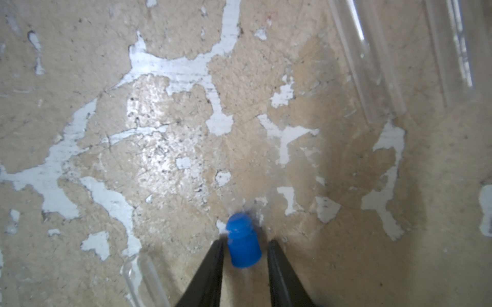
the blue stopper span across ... 15 mm
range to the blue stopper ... 86 mm
